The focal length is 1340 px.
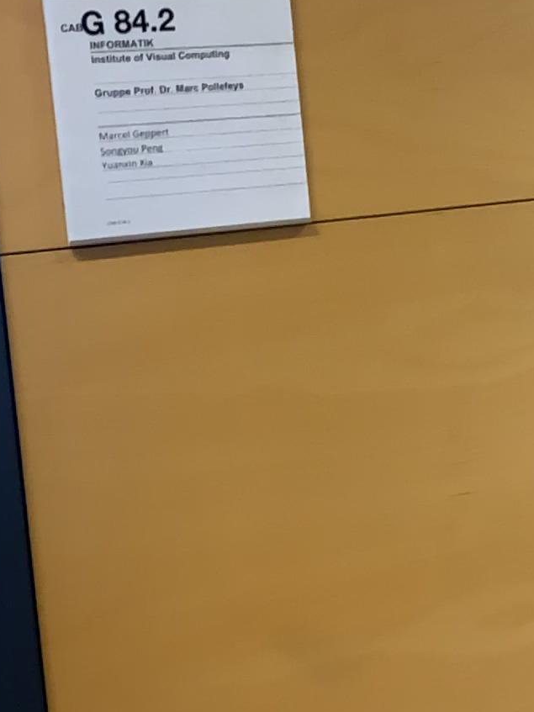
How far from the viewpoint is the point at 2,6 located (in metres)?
1.08

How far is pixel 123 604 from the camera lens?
115 centimetres

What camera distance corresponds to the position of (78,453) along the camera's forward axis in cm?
113

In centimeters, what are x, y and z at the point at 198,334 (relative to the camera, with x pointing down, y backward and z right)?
(-2, -115, -6)

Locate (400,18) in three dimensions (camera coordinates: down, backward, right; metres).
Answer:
(-0.30, -1.18, 0.12)

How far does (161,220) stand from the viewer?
1128mm

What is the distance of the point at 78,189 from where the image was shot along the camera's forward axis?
3.62 ft

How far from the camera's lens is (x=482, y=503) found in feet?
4.05

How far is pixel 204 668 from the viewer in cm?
117

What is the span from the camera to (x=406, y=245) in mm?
1197

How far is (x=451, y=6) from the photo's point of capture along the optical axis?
1189mm

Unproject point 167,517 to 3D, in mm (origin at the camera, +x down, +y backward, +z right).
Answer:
(135, -1152, -83)
